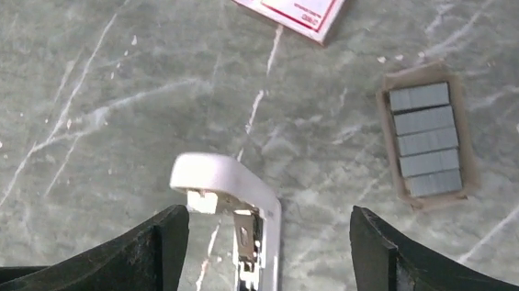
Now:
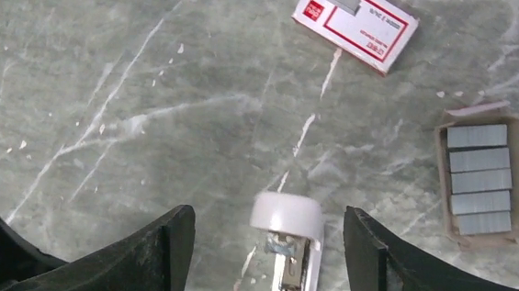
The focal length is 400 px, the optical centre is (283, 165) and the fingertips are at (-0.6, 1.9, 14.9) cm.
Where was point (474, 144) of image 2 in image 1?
[417, 105]
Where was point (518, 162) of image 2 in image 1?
[461, 119]
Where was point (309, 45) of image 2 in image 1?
[252, 25]
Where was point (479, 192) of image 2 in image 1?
[426, 152]
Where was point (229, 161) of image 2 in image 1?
[187, 143]
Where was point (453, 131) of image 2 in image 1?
[395, 94]
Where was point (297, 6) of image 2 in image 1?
out of view
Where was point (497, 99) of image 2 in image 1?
[436, 59]
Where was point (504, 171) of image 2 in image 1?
[449, 129]
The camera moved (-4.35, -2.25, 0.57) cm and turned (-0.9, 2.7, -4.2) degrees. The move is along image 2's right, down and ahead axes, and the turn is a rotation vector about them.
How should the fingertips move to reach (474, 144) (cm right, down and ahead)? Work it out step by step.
In image 1: (417, 105)
Lens distortion: small
Corrected for the turn = (417, 105) rotated by (0.9, -2.7, 4.2) degrees = (401, 109)
Disparity in x = 401 - 474 = -73 px
Pixels from centre = 401 - 283 = 118 px
Depth = (focal length * move right - pixels from centre * move ahead) / disparity = (400 * (-4.35) - 118 * 0.57) / (-73) = (-1740 - 67.26) / (-73) = -1807.26 / (-73) = 24.8 cm
Right of the camera = (x - centre x) * depth / focal length = (474 - 283) * 24.8 / 400 = 11.8 cm
Down from the camera = (y - centre y) * depth / focal length = (144 - 165) * 24.8 / 400 = -1.3 cm
From the fingertips = (right, down, depth) - fingertips = (11.8, -1.3, 24.8) - (-0.6, 1.9, 14.9) = (12.4, -3.2, 9.9) cm
Between the fingers? no
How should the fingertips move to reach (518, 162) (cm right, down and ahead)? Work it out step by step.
In image 1: (461, 119)
Lens distortion: small
Corrected for the turn = (461, 119) rotated by (0.9, -2.7, 4.2) degrees = (442, 126)
Disparity in x = 442 - 518 = -76 px
Pixels from centre = 442 - 283 = 159 px
Depth = (focal length * move right - pixels from centre * move ahead) / disparity = (400 * (-4.35) - 159 * 0.57) / (-76) = (-1740 - 90.63) / (-76) = -1830.63 / (-76) = 24.1 cm
Right of the camera = (x - centre x) * depth / focal length = (518 - 283) * 24.1 / 400 = 14.2 cm
Down from the camera = (y - centre y) * depth / focal length = (162 - 165) * 24.1 / 400 = -0.2 cm
From the fingertips = (right, down, depth) - fingertips = (14.2, -0.2, 24.1) - (-0.6, 1.9, 14.9) = (14.8, -2.1, 9.2) cm
Between the fingers? no
